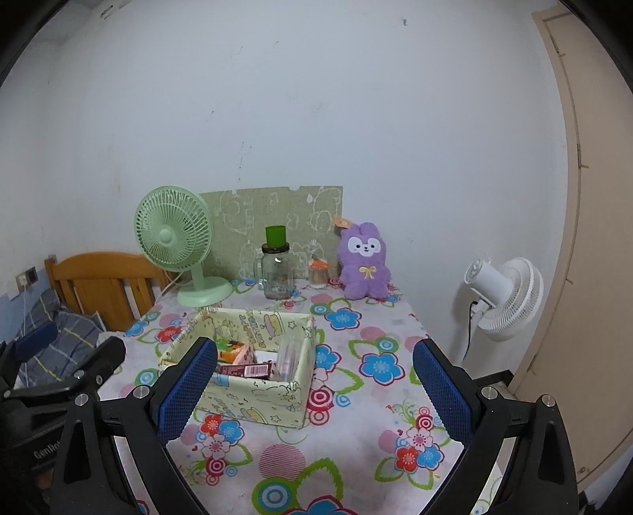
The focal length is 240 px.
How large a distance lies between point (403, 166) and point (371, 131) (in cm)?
14.2

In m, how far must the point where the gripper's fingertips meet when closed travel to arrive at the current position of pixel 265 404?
0.198

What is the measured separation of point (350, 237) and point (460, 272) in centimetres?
45.6

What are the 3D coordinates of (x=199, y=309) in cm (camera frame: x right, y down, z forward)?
(-30.3, 10.0, 59.1)

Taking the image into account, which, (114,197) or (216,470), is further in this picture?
(114,197)

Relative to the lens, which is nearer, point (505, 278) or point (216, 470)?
point (216, 470)

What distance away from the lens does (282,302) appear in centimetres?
62.9

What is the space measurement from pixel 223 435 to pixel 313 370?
178mm

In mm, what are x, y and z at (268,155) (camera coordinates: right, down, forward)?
(-132, -333, 638)

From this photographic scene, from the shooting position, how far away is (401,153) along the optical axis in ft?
2.080

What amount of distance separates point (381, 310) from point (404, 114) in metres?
0.575

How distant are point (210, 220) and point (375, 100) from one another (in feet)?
1.874

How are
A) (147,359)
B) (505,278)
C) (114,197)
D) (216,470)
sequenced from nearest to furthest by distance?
(216,470) < (147,359) < (505,278) < (114,197)

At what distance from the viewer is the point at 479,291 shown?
0.627 meters

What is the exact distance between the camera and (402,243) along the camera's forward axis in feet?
2.417

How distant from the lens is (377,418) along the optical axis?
0.294m

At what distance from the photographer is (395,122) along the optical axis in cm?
59.8

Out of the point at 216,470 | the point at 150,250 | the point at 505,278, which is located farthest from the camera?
the point at 505,278

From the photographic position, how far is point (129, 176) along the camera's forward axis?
62.5cm

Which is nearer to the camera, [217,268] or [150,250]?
[150,250]

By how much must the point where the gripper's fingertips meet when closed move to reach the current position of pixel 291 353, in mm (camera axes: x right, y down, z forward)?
(-35, 84, 214)

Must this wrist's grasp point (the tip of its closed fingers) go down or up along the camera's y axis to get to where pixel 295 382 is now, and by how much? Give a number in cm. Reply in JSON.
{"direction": "down", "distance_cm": 8.6}

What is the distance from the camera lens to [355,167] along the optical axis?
65.4 centimetres

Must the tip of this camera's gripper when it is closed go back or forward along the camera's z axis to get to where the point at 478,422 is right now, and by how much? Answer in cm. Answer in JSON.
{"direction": "back", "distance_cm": 7.6}

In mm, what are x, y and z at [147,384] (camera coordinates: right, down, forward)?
(-303, 204, 330)

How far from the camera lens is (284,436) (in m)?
0.272

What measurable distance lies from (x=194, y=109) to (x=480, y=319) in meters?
1.137
